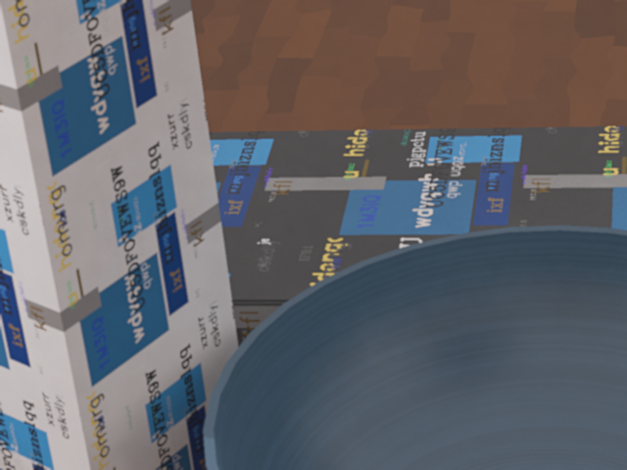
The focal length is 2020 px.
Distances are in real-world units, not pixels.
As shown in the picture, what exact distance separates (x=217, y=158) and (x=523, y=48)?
0.184 metres

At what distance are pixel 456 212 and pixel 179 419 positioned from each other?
17.2cm

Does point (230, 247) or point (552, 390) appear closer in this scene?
point (552, 390)

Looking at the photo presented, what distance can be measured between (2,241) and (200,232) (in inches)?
2.62

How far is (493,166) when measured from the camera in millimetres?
778

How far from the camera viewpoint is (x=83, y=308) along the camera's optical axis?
22.59 inches

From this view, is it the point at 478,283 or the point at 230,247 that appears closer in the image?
the point at 478,283

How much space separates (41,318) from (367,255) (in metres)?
0.186

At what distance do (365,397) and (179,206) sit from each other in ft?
0.332

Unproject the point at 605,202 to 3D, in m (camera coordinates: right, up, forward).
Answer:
(0.108, 0.012, 0.748)

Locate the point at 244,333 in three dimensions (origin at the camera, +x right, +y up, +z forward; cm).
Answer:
(-2.5, -3.5, 72.1)

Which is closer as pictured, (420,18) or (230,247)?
(230,247)

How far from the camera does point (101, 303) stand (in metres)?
0.579

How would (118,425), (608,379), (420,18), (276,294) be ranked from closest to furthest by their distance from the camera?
(118,425) → (608,379) → (276,294) → (420,18)

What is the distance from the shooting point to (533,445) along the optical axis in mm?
657

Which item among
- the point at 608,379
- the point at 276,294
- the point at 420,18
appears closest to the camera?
the point at 608,379

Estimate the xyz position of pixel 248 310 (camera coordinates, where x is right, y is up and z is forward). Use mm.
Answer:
(-23, -27, 715)

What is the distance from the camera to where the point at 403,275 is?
2.161 feet

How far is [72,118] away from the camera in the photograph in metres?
0.549

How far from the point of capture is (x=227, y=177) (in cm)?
79.0

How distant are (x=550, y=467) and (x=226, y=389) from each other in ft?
0.381

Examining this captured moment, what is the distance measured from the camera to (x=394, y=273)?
0.657 m

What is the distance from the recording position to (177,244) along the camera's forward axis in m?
0.600
